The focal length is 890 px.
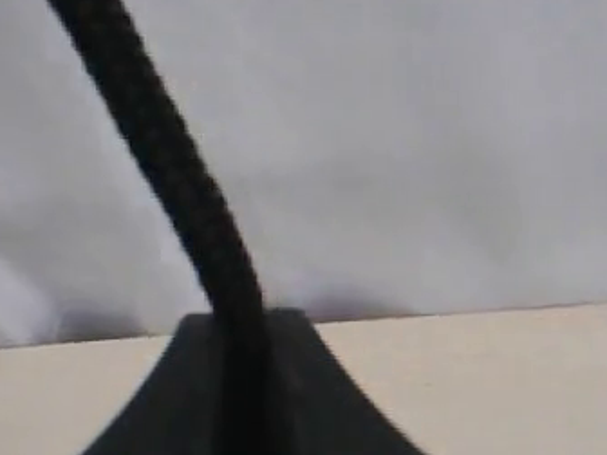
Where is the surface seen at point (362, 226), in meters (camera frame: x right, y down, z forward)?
(0.034, -0.001, 0.524)

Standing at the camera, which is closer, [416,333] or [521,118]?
[521,118]

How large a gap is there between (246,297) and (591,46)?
0.359 metres

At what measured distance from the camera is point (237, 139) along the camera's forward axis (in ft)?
1.617

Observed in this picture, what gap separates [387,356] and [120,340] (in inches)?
7.47

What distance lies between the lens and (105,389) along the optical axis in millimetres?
582

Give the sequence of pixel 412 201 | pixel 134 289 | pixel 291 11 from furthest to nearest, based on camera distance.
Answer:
pixel 134 289 → pixel 412 201 → pixel 291 11

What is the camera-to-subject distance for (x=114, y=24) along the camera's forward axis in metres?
0.083

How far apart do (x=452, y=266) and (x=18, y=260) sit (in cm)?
28.4

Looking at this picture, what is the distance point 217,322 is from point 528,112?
1.218ft

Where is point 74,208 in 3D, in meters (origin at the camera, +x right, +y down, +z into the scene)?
(-0.143, -0.012, 0.548)

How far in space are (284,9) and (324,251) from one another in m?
0.169

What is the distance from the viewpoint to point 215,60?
456 millimetres

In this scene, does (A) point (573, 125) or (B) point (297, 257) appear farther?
(B) point (297, 257)

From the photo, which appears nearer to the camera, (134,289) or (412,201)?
(412,201)

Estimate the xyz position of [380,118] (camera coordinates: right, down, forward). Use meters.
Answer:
(0.040, -0.057, 0.468)

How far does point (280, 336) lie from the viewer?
108mm

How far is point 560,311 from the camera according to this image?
53.7 cm

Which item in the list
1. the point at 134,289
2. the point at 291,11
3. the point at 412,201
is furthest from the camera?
the point at 134,289

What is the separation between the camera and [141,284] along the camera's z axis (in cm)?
59.0

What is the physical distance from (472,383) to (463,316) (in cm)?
5.0

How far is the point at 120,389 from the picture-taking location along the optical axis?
578 mm

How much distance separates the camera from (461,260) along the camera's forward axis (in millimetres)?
528
